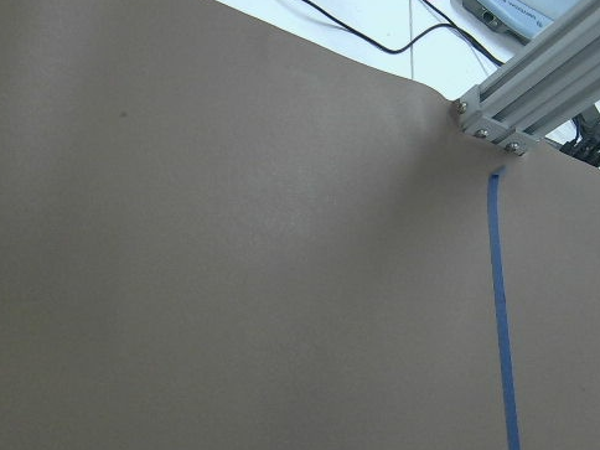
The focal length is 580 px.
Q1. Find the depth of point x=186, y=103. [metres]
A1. 0.35 m

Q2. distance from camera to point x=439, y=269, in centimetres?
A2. 39 cm

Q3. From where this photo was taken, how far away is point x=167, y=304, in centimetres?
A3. 30 cm

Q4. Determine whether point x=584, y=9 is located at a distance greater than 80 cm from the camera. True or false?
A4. False

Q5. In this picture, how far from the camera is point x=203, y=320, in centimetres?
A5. 30 cm

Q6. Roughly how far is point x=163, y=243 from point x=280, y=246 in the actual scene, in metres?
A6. 0.07 m

